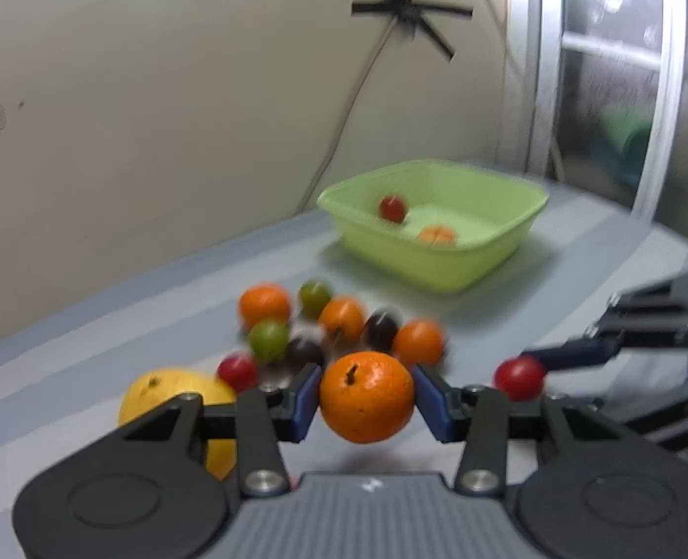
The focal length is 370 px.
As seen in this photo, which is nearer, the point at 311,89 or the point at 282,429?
the point at 282,429

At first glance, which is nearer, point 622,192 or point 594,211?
point 594,211

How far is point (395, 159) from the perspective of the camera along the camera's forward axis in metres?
0.507

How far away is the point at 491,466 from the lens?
2.39 inches

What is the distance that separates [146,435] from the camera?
3.12 inches

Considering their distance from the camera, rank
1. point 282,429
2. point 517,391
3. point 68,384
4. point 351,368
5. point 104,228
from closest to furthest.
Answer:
point 282,429
point 351,368
point 517,391
point 68,384
point 104,228

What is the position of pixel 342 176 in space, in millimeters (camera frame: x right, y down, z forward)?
(-3, -135, 470)

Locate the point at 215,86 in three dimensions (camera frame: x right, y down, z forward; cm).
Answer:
(-13.6, -19.8, 32.3)

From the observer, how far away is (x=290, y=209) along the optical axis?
448 mm

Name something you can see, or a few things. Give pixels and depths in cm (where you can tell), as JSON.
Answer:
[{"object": "wall", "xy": [437, 84], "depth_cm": 48.1}, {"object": "red tomato", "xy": [393, 208], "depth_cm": 36.8}, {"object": "green tub", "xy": [437, 223]}, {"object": "orange tomato", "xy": [367, 396], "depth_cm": 12.2}, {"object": "yellow fruit", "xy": [174, 389]}]

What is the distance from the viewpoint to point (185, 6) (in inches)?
10.18

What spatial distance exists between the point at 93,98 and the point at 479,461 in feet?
1.273

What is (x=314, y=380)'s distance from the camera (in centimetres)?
12.9

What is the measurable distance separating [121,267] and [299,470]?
1.003 feet

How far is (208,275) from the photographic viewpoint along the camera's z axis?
1.117 ft

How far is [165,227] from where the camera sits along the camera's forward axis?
362mm

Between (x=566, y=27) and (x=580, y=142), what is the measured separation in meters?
0.222

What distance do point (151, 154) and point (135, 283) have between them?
0.441ft
